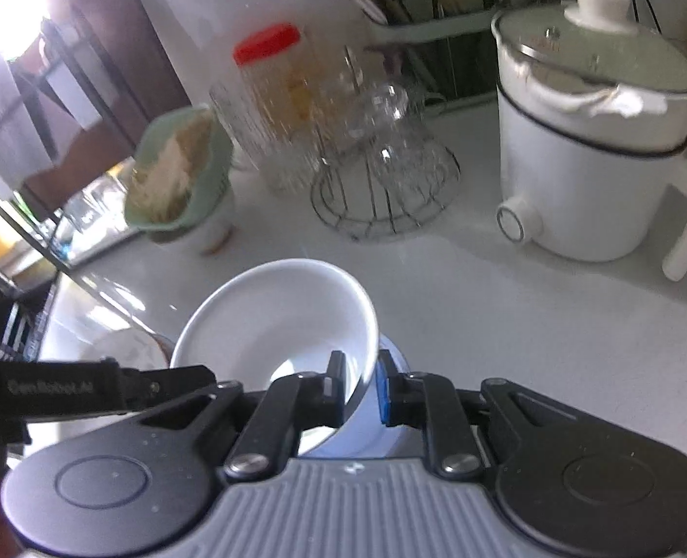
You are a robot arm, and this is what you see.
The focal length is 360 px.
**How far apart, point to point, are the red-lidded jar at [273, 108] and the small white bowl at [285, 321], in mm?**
292 mm.

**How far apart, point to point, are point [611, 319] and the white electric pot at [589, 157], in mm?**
141 mm.

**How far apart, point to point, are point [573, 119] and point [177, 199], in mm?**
341 mm.

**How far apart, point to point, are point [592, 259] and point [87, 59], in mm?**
587 mm.

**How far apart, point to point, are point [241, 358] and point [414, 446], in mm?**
142 mm.

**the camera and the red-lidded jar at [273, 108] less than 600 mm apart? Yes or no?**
Yes.

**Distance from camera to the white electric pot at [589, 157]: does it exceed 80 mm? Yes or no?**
Yes.

